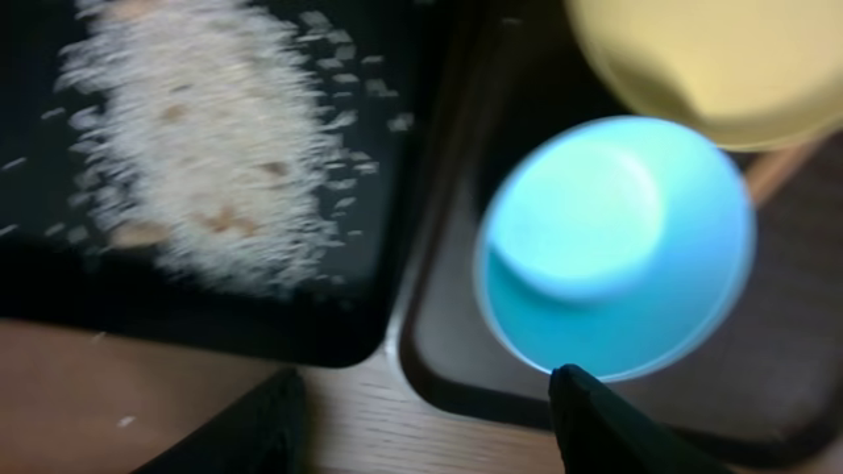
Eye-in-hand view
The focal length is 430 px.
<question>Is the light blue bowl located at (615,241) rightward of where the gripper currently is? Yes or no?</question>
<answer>yes</answer>
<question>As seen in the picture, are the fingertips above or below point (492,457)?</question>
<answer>In the picture, the fingertips are above point (492,457).</answer>
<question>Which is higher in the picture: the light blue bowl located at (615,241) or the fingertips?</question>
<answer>The light blue bowl located at (615,241) is higher in the picture.</answer>
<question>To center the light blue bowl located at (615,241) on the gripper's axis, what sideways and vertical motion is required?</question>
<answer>It's 102 mm right and 30 mm down.</answer>
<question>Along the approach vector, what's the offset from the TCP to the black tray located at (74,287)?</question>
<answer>Approx. 102 mm.</answer>
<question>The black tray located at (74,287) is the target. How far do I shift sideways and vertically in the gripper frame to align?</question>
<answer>It's 169 mm left and 40 mm down in the gripper's frame.</answer>
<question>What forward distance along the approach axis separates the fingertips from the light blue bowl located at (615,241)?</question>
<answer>Around 133 mm forward.</answer>
